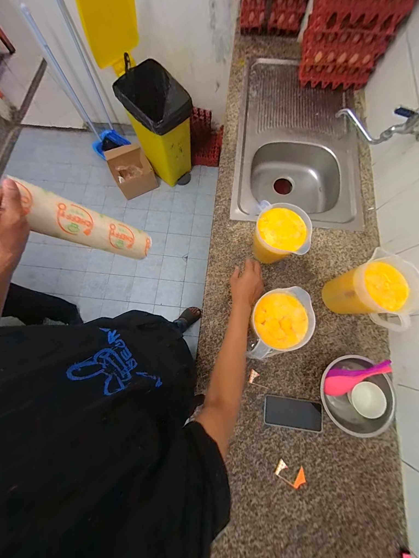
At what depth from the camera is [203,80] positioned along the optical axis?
1.356m

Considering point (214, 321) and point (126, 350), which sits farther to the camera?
point (214, 321)

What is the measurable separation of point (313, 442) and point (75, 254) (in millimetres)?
1853

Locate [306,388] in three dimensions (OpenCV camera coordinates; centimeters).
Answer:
(29.7, 33.7, 62.0)

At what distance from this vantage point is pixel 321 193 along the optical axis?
3.026 ft

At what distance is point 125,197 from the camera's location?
1742 mm

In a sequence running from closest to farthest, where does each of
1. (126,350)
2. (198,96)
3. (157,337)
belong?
(126,350)
(157,337)
(198,96)

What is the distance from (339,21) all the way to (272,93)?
271 mm

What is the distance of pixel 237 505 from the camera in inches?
21.44

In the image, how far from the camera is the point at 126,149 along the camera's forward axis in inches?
64.34

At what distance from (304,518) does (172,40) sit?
2111mm

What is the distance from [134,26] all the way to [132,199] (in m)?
0.966

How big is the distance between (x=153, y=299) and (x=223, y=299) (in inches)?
37.91

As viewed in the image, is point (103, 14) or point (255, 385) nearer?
point (255, 385)

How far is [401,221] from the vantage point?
26.40 inches

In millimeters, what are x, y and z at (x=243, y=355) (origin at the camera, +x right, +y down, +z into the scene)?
(75, 170, 445)

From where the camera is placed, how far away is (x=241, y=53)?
0.960m

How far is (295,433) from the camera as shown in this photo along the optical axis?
1.922ft

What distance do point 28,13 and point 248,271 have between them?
196.9cm

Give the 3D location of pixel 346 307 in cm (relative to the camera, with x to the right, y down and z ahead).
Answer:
(43.2, 9.1, 63.8)

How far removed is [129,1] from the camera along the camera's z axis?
967mm

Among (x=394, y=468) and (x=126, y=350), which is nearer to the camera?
(x=126, y=350)

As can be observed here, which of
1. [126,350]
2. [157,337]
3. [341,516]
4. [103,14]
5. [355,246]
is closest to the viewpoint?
[126,350]
